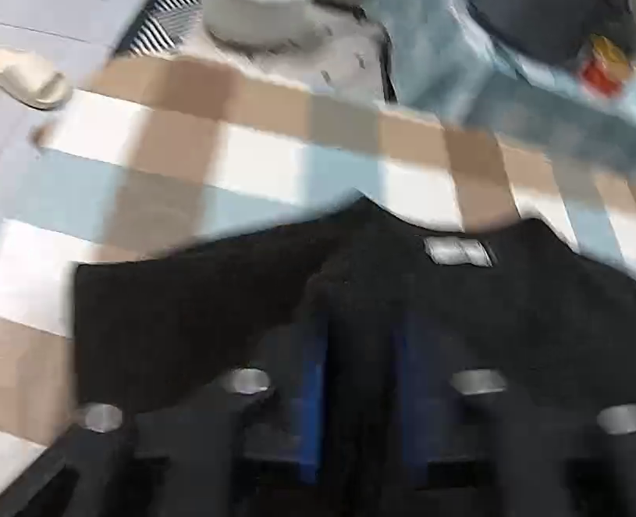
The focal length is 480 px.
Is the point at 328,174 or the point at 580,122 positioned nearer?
the point at 328,174

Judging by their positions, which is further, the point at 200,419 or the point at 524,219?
the point at 524,219

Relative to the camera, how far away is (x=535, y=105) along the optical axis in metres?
0.893

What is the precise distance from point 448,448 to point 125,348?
9.90 inches

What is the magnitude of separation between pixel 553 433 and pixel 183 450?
0.190 ft

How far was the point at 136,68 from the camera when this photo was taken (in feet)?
1.398

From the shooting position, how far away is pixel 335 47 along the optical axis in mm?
1342

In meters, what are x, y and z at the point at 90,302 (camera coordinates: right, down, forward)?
(-0.150, 0.034, 0.293)

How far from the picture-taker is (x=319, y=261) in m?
0.353

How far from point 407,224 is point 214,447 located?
0.362 metres

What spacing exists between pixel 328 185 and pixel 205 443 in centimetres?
36.3

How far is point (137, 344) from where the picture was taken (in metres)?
0.283

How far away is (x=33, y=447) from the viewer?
243mm

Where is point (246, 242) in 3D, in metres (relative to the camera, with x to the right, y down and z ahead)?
(-0.052, -0.011, 0.352)

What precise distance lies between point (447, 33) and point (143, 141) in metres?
0.819

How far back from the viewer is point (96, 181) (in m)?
0.352

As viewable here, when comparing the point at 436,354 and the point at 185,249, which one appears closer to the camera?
the point at 436,354

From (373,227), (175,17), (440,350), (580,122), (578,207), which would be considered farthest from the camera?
(175,17)

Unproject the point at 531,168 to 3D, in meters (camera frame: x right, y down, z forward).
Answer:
(0.254, -0.101, 0.527)

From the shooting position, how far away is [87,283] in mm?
301

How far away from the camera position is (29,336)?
0.910ft

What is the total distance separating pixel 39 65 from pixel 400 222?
104.9cm

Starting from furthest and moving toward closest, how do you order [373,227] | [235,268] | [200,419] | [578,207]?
[578,207]
[373,227]
[235,268]
[200,419]
